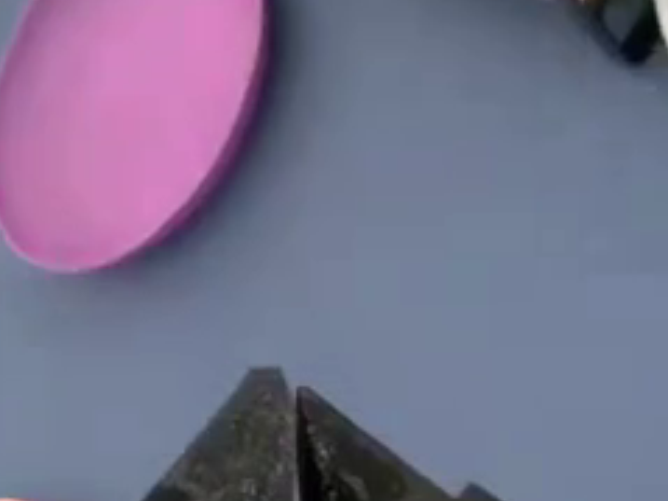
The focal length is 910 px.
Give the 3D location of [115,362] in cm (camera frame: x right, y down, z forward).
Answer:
(-10.1, 5.1, 40.7)

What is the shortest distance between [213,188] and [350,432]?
318 millimetres

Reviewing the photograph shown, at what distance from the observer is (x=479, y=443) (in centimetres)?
30.4

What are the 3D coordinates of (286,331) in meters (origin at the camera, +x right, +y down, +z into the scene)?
(-0.020, 0.032, 0.359)

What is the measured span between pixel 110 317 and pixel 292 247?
0.105 meters

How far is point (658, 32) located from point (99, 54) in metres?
0.274

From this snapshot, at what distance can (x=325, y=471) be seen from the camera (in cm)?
8.4

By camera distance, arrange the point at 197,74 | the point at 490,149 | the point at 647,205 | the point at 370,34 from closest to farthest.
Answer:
the point at 647,205, the point at 490,149, the point at 370,34, the point at 197,74

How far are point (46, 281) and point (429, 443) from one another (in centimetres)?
23.1

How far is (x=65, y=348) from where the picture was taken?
1.411 feet

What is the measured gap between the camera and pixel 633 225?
29.6cm

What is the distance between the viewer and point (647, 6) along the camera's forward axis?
30.0 cm

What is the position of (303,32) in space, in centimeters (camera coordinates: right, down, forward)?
(-1.5, -9.4, 39.5)

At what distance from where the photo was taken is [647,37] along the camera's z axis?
12.04 inches

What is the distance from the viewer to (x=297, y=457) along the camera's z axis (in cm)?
8.7

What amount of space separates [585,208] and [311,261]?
0.348 ft

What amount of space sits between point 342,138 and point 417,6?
0.059 meters

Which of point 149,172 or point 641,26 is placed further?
point 149,172

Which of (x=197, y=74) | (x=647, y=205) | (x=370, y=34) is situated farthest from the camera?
(x=197, y=74)

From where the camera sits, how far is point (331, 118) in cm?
37.4

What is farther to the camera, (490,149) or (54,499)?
(54,499)

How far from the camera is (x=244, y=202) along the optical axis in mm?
388

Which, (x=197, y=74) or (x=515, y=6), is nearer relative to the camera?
(x=515, y=6)
